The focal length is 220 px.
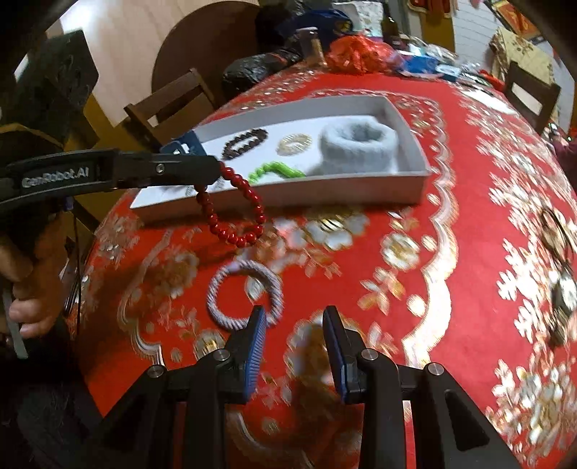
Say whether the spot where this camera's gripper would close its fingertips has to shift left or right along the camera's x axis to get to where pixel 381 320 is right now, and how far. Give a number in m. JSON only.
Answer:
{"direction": "right", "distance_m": 0.057}

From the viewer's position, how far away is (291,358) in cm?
12.9

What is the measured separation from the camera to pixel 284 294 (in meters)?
0.155

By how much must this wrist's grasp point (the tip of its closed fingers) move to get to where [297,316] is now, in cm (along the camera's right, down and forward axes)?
(0.4, 0.4, 1.4)

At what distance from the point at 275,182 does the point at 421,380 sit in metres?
0.164

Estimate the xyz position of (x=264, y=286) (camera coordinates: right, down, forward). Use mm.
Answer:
(-18, 22, 162)

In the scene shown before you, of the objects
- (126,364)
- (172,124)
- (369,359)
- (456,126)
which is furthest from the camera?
(172,124)

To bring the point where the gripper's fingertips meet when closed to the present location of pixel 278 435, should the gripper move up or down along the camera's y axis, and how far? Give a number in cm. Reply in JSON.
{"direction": "down", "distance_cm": 7.2}

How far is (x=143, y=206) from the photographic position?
225mm

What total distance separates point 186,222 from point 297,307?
0.165m

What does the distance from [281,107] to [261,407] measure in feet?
1.238

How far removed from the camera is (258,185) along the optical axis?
177mm

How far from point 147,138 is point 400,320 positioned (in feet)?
3.062

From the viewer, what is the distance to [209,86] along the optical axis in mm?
783

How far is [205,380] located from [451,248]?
0.176 meters

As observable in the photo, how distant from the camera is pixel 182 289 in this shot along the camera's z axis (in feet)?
0.594

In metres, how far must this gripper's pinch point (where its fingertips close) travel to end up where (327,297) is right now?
0.031

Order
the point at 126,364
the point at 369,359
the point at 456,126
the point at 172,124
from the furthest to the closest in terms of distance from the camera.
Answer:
the point at 172,124
the point at 456,126
the point at 126,364
the point at 369,359

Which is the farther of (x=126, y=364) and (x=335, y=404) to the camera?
(x=126, y=364)

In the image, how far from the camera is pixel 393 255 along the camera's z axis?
0.150 meters

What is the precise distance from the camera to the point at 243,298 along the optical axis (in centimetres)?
16.1

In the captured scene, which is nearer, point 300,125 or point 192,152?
point 192,152

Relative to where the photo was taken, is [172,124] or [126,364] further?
[172,124]

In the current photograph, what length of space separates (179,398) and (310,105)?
1.215 ft

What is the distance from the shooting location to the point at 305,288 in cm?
15.4

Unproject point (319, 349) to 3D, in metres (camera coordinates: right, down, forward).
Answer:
(0.019, 0.057, 0.128)

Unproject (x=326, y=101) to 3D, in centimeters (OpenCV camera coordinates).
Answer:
(5.6, -23.5, 27.7)
